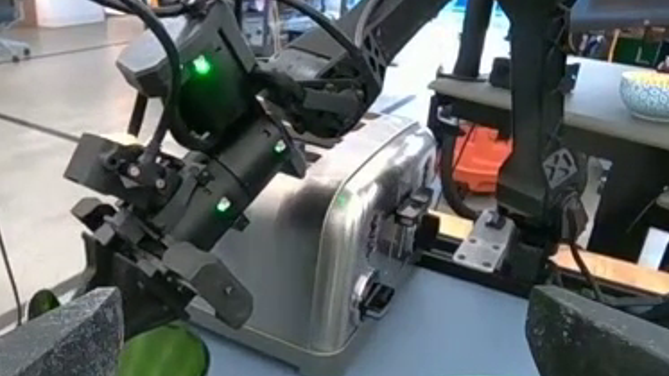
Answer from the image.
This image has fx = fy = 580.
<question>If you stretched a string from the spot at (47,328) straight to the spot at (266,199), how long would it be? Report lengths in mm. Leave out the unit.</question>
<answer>429</answer>
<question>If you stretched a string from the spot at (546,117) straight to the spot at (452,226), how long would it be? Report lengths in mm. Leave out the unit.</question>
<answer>282</answer>
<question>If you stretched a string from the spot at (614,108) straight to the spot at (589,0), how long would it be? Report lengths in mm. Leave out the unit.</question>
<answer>192</answer>
